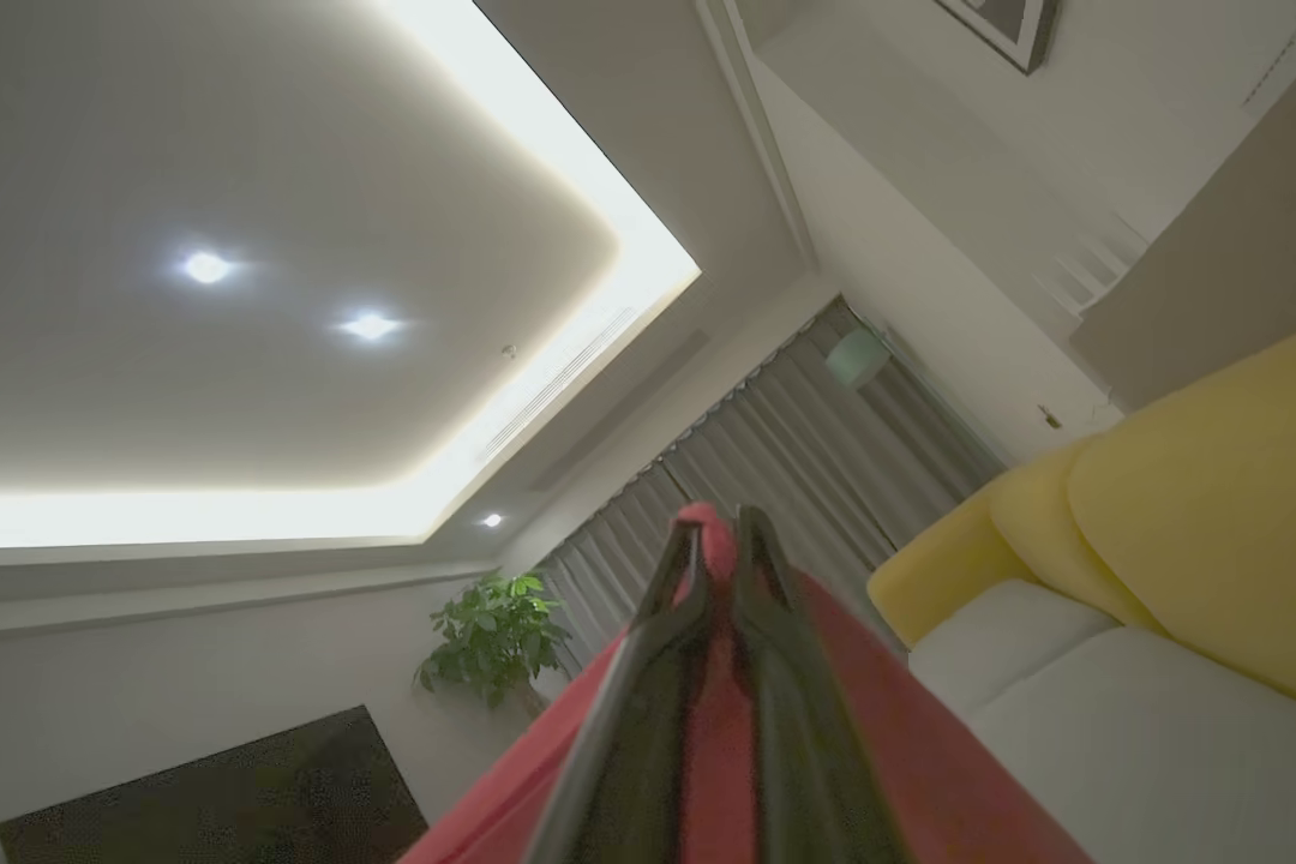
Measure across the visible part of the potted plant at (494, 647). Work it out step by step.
True span ≈ 64.5 cm
Endpoints: (482, 697), (511, 579)
Apparent span = √((511 − 482)² + (697 − 579)²) = 122 px
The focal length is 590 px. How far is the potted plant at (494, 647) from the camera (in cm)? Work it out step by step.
Depth = focal length × true span ÷ apparent span = 590 × 64.5 ÷ 122 = 311.9 cm
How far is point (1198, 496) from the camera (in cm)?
65.4
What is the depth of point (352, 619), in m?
2.977
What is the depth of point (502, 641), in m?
3.149
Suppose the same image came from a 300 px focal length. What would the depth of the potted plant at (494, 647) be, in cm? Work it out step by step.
Depth = focal length × true span ÷ apparent span = 300 × 64.5 ÷ 122 = 158.6 cm
